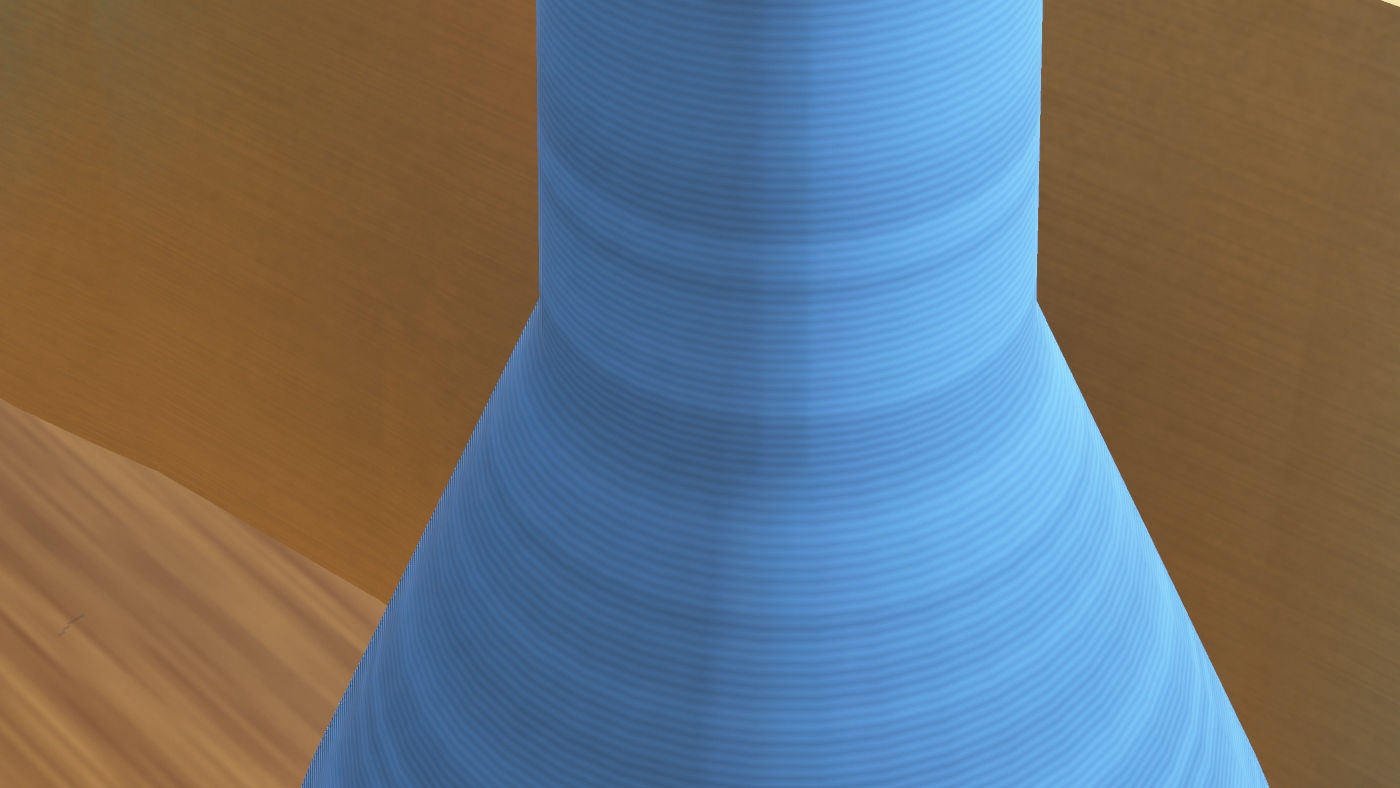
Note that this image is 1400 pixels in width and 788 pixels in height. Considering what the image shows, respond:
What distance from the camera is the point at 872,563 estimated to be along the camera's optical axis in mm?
181

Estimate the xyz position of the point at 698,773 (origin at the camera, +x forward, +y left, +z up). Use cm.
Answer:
(18.5, 0.0, -2.4)

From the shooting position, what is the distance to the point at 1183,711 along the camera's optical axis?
202 mm

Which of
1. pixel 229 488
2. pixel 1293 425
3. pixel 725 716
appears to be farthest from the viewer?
pixel 229 488

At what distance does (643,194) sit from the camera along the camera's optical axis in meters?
0.17

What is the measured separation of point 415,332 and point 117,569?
13.5 cm

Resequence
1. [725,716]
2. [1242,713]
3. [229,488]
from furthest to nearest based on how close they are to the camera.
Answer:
[229,488]
[1242,713]
[725,716]

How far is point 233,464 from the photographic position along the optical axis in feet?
1.52

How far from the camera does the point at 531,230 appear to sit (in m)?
0.39

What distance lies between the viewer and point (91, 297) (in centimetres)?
46.3

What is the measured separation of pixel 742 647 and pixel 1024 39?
41 millimetres

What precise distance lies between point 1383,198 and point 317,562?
21.2 centimetres

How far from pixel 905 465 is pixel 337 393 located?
0.26 metres

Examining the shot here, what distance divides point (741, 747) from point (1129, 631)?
2.9cm

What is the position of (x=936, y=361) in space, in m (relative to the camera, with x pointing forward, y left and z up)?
(0.177, -0.014, 0.002)

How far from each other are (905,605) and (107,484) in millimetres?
382

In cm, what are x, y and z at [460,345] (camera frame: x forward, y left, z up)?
(40.7, 3.3, 0.7)

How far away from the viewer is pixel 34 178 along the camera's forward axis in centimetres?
45.7

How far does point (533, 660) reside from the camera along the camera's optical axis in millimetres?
189

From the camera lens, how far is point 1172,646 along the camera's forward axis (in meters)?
0.20

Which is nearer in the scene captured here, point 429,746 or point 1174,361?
point 429,746

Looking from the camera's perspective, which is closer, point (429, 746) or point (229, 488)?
point (429, 746)
